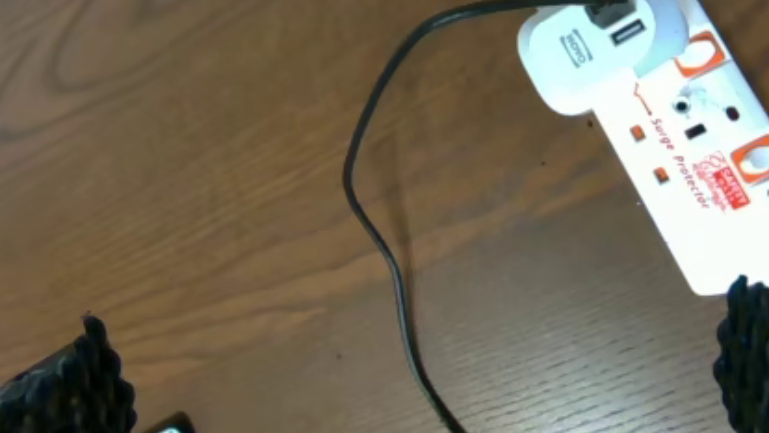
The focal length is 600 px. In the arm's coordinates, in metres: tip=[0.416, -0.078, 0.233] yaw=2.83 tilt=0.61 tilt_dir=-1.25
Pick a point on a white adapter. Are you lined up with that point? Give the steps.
White adapter: at (632, 64)
Going straight down, the gripper lands at: (577, 234)
Gap right in the image ≈ 0.030 m
Gap up in the image ≈ 0.079 m
Image right, in the arm's axes = (cos(yaw), sin(yaw)) = (cos(2.83), sin(2.83)) = (-0.952, 0.307)
Image up, in the arm's axes = (-sin(yaw), cos(yaw)) = (-0.307, -0.952)
Move = gap right · image right + gap up · image up = 0.030 · (-0.952, 0.307) + 0.079 · (-0.307, -0.952) = (-0.053, -0.066) m
Goal = tip + move = (0.416, -0.078) + (-0.053, -0.066) = (0.363, -0.144) m
Distance to move = √((-0.053)² + (-0.066)²) = 0.085 m
Lined up (within 0.02 m)? 0.085 ≥ 0.02, so no
